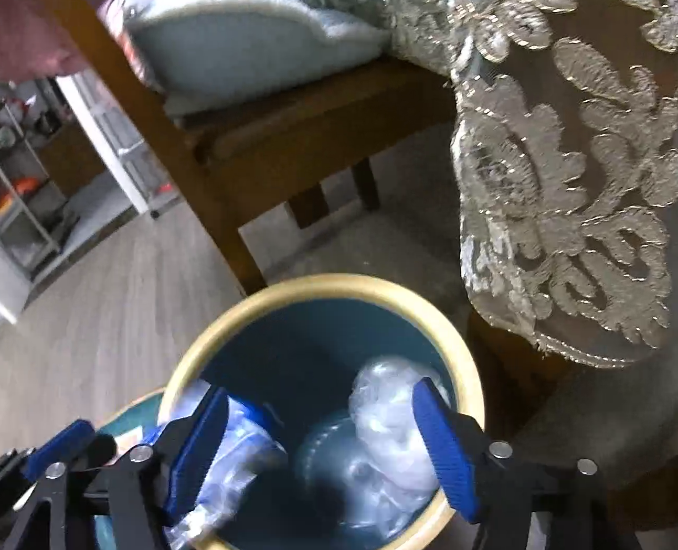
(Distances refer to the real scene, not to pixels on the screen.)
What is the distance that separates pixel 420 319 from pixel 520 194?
5.87 inches

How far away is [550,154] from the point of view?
0.088 metres

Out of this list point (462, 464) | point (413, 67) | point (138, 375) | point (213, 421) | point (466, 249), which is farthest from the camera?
point (138, 375)

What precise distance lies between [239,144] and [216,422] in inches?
8.44

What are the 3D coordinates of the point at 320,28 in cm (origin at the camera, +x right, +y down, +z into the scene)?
(-1.0, -17.7, 18.1)

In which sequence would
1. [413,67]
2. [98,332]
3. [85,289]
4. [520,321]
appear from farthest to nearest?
[85,289]
[98,332]
[413,67]
[520,321]

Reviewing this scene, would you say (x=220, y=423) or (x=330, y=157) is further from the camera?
(x=330, y=157)

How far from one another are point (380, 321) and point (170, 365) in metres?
0.560

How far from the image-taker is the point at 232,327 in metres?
0.294

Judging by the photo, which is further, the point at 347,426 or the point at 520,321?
the point at 347,426

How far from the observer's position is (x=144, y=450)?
6.4cm

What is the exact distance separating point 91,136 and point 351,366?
1.492m

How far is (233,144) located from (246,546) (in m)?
0.313

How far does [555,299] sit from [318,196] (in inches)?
28.46

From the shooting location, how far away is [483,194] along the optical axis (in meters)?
0.132

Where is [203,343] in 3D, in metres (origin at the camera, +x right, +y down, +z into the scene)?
(-0.128, 0.063, 0.282)

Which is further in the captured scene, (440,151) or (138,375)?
(440,151)

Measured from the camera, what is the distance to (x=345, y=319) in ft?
1.014

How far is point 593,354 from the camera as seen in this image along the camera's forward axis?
0.124 m

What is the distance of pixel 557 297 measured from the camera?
0.128 metres

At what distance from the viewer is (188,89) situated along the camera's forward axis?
192 millimetres

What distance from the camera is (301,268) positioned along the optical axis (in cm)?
73.6

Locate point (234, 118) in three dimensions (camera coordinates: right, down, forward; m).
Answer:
(-0.086, -0.135, 0.241)
